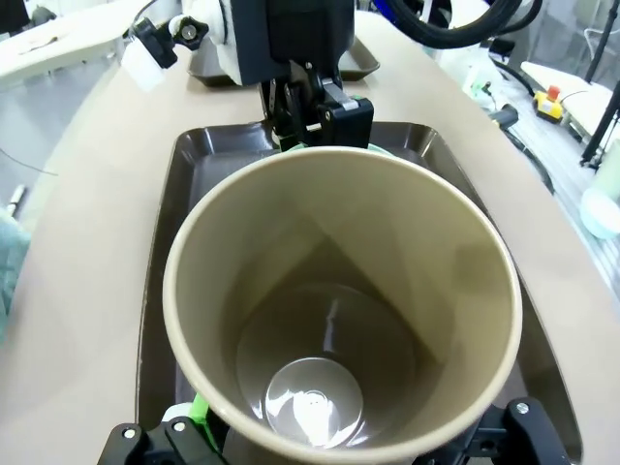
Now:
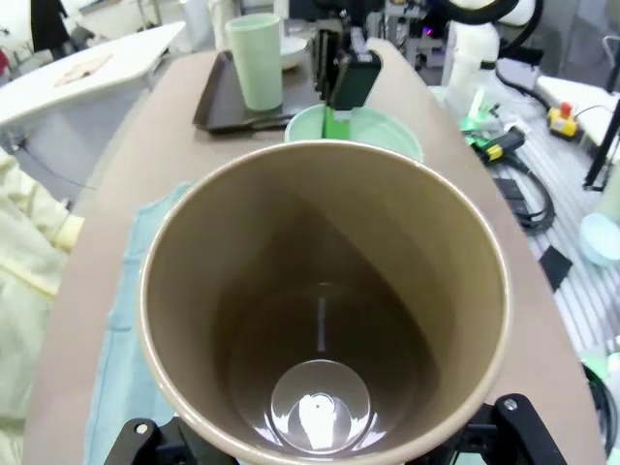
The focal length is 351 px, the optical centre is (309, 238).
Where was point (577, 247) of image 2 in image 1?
[579, 221]
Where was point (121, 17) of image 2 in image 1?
out of view
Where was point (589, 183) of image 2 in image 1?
[586, 160]
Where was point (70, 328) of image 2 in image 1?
[41, 311]
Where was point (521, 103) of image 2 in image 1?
[505, 85]
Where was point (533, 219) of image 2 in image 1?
hidden
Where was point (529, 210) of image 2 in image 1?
hidden
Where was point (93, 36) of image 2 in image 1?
[54, 17]
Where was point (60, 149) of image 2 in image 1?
[17, 132]
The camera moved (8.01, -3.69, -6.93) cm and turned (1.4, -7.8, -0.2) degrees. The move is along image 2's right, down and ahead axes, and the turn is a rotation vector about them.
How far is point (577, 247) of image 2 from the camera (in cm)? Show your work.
Match in image 1: (579, 221)
Lens distortion: too large to triangulate
Depth ≈ 54.2 cm
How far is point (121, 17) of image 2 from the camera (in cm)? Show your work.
Match in image 1: out of view, so can't triangulate
Depth ≈ 316.4 cm
